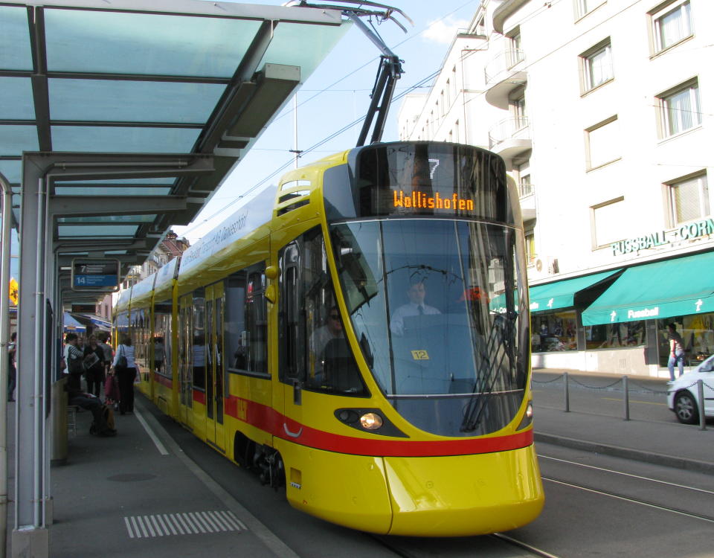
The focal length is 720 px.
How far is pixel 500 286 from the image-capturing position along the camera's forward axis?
5883 millimetres

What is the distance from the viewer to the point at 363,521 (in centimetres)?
515

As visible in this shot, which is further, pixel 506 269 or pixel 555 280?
pixel 555 280

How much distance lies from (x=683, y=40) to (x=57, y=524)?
22844mm

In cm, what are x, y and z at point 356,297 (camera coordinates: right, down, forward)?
(0, 15, 557)

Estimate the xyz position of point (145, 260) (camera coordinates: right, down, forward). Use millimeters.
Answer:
(-4616, -414, 15812)

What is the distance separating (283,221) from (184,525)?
2.84 m

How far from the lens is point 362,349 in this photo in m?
5.44

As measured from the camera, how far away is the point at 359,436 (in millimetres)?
5281

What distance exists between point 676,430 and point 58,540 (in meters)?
10.3

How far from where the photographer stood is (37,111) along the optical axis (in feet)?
20.0

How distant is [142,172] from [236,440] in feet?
11.1

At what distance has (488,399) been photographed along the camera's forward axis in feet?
18.0

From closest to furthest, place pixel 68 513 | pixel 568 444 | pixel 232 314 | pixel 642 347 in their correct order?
pixel 68 513, pixel 232 314, pixel 568 444, pixel 642 347

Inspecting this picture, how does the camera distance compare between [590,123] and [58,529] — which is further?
[590,123]

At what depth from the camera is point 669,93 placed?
77.1 ft

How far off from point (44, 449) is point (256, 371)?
7.21ft

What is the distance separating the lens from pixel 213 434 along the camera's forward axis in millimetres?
9289

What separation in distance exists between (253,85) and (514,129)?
94.2ft

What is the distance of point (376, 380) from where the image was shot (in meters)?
5.36

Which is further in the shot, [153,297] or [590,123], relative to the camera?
[590,123]

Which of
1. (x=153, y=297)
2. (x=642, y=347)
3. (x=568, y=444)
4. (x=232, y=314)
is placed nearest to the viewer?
(x=232, y=314)

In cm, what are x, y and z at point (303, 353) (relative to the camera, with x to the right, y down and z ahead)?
(-44, 61, 596)
